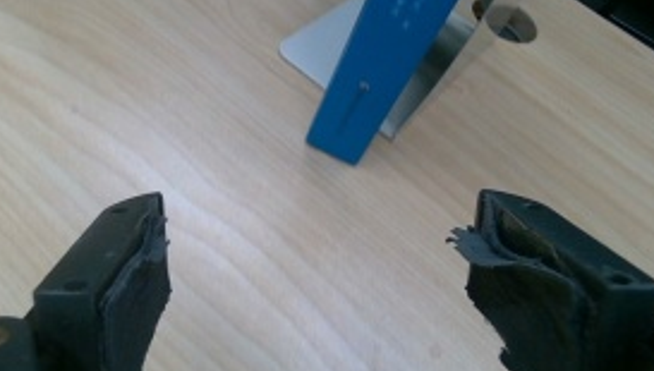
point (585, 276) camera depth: 7.4cm
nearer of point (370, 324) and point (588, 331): point (588, 331)
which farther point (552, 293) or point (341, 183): point (341, 183)
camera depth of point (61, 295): 6.2cm
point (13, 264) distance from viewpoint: 18.2cm
